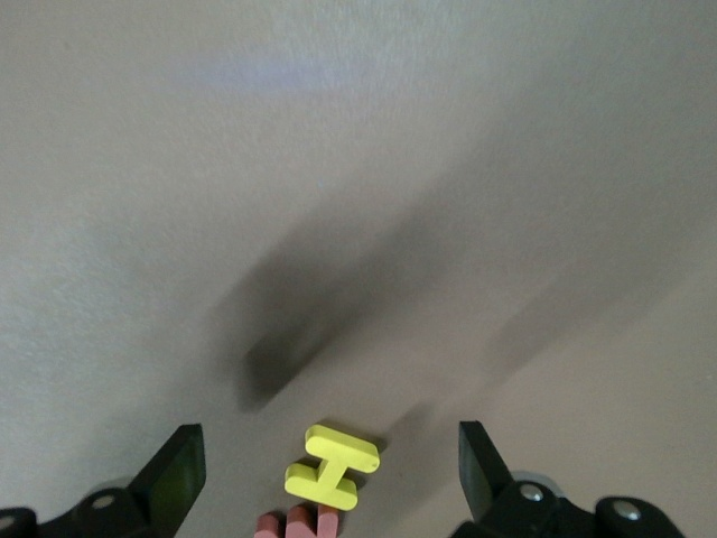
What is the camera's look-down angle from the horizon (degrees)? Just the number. 73
